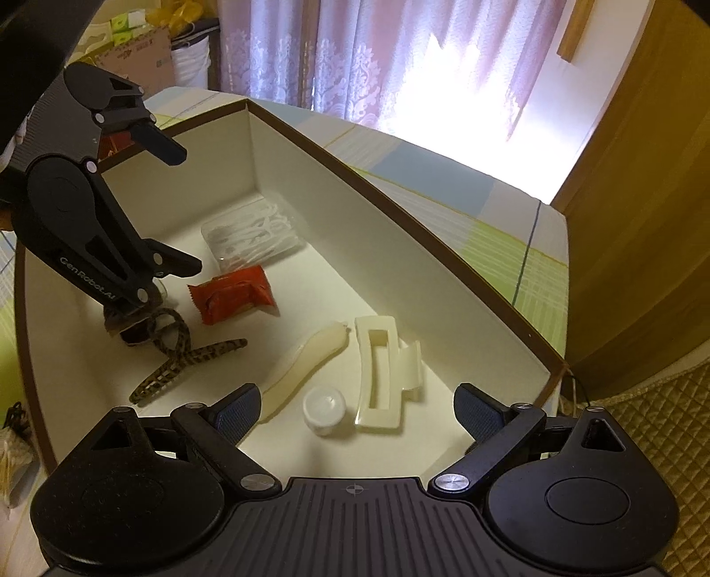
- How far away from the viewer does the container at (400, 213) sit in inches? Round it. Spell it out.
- Eight inches
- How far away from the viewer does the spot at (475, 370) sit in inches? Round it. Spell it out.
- Eight inches
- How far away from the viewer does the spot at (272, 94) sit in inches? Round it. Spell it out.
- Forty-nine inches
